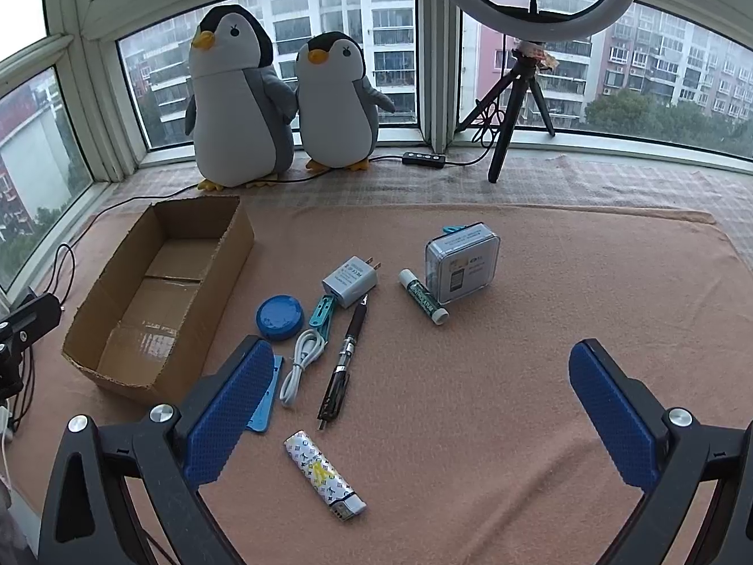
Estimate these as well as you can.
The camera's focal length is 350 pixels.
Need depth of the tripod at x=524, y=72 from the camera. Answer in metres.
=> 0.463 metres
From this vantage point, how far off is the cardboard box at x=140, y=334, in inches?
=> 11.9 inches
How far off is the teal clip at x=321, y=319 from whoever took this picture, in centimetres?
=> 31.2 centimetres
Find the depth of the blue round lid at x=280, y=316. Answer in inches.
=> 12.9 inches
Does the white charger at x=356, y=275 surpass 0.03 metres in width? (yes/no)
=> Yes
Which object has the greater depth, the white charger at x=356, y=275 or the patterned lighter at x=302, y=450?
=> The white charger
